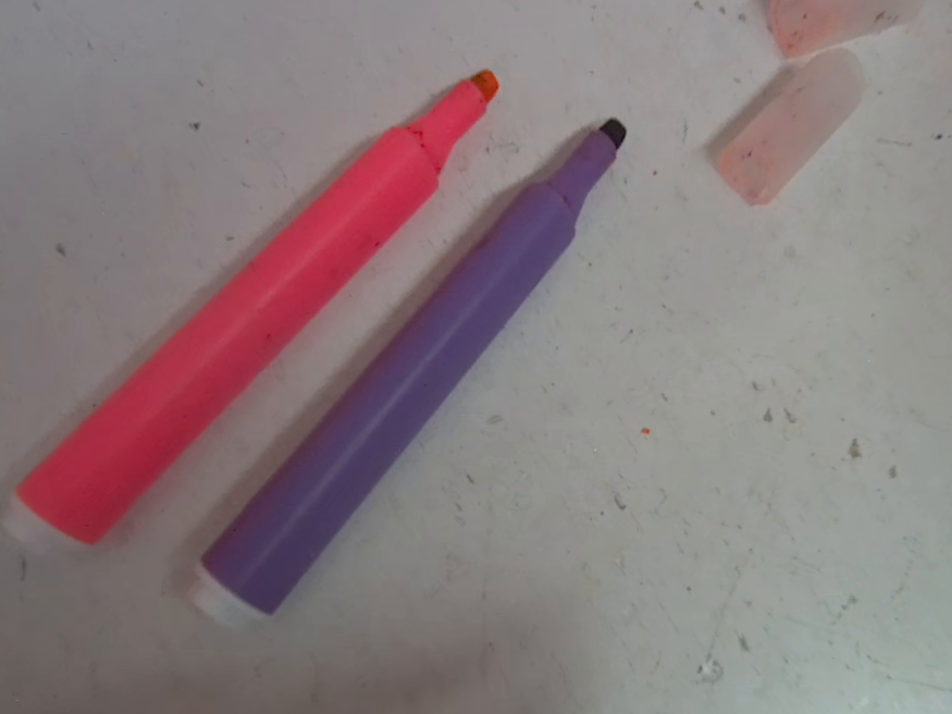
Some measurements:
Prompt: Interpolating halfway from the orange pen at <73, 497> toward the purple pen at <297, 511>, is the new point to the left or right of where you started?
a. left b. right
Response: b

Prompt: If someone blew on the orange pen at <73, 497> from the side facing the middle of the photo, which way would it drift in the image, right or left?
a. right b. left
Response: b

